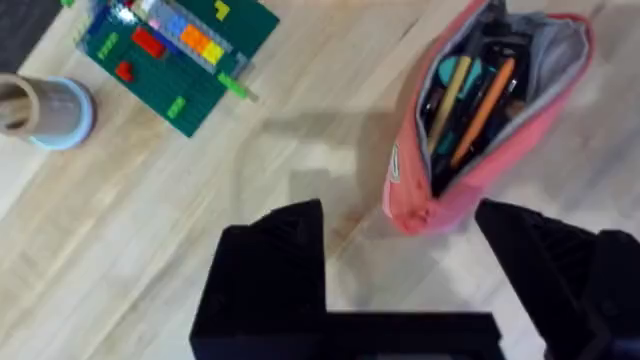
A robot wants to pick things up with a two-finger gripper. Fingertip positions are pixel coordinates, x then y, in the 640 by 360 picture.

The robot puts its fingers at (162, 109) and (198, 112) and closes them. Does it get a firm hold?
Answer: Yes

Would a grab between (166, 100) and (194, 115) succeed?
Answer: Yes

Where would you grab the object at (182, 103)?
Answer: [[168, 100], [191, 116]]

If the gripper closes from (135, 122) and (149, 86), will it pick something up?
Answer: No

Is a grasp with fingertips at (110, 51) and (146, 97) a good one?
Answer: Yes

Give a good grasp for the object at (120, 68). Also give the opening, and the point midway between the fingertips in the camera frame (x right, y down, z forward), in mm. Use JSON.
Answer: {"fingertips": [[122, 90], [136, 54]], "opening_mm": 42, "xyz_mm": [-203, -120, 394]}

